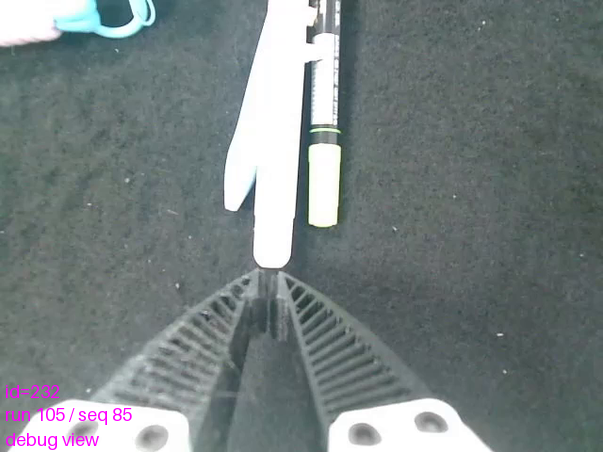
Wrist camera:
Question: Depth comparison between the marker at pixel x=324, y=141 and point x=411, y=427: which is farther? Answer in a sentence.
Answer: Between the marker at pixel x=324, y=141 and point x=411, y=427, the greater distance from the camera belongs to the marker at pixel x=324, y=141.

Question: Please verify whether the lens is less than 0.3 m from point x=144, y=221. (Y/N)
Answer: Y

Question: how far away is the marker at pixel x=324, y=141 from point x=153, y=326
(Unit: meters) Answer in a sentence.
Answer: The estimated distance from the marker at pixel x=324, y=141 to point x=153, y=326 is 0.082 m.

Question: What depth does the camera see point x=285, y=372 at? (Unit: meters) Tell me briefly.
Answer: The range from the camera to point x=285, y=372 is 0.139 m.

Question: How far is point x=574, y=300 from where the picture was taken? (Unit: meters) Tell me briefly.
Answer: Point x=574, y=300 has a depth from the camera of 0.139 m.

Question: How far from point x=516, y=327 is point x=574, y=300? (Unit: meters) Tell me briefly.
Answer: distance from point x=574, y=300 to point x=516, y=327 is roughly 0.021 m

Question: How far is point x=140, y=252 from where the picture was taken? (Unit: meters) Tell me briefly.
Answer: The z-distance from the camera to point x=140, y=252 is 0.143 m.

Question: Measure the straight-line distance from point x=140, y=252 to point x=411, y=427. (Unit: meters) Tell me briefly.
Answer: The 3D distance between point x=140, y=252 and point x=411, y=427 comes to 0.104 m.

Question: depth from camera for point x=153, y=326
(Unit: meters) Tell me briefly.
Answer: The camera sees point x=153, y=326 at a depth of 0.141 m.

